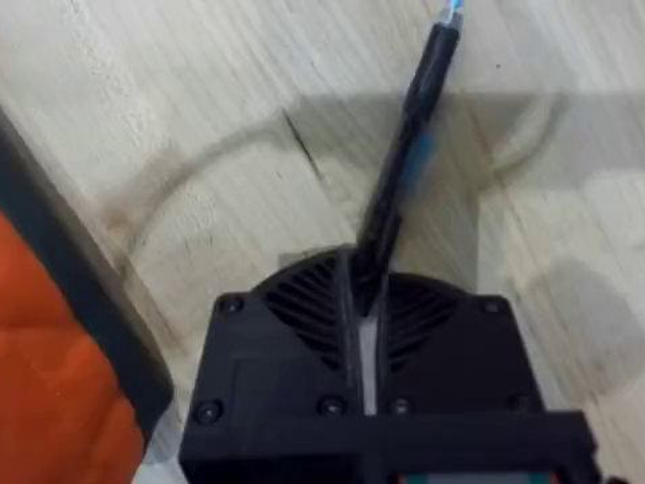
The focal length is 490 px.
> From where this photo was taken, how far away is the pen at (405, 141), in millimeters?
191
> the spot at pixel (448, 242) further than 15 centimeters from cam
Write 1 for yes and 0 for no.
1
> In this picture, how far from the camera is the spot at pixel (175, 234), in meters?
0.214
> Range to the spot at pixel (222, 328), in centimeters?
14.6
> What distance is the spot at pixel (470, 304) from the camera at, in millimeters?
152
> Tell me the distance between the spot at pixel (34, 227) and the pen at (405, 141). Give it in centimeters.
14.5
